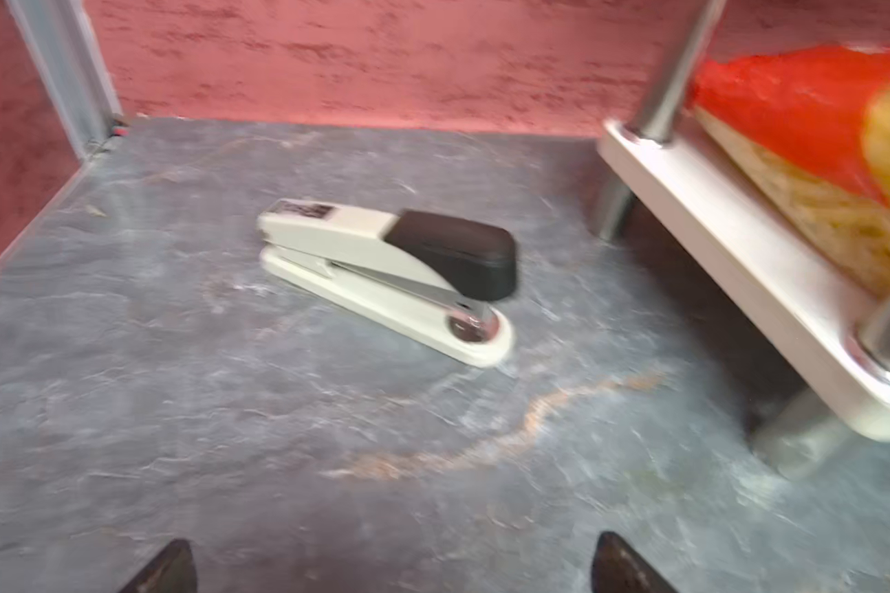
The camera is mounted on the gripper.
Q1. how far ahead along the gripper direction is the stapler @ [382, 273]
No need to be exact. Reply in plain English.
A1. Counting only the direction the gripper points, the stapler @ [382, 273] is ahead of the jaw tips by 16 cm.

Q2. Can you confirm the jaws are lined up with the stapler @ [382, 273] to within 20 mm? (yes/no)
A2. Yes.

